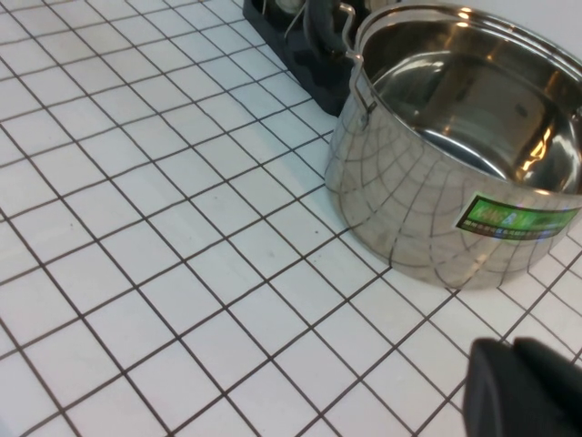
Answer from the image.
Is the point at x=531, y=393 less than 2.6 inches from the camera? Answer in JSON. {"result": false}
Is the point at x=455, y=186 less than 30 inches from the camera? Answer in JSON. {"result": true}
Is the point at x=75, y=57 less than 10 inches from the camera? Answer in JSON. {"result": false}
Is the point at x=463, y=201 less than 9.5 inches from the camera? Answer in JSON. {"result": false}
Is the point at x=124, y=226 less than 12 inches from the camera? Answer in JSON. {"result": false}
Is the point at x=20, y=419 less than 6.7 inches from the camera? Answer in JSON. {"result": false}
